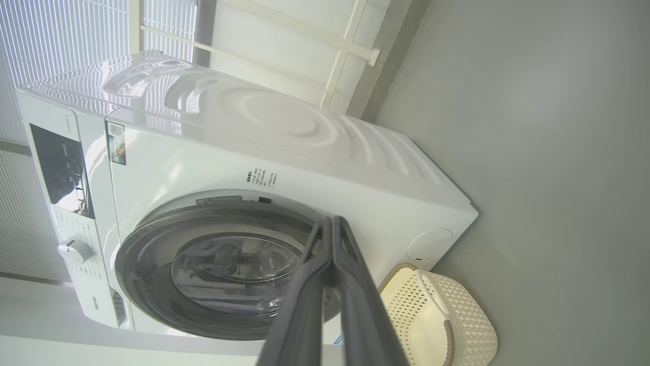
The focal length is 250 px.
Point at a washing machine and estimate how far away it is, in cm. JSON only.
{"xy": [197, 166], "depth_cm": 39.9}
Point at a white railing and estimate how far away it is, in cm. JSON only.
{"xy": [326, 37], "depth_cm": 112.9}
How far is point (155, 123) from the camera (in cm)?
38.8
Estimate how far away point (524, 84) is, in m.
0.510
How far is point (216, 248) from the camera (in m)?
0.495
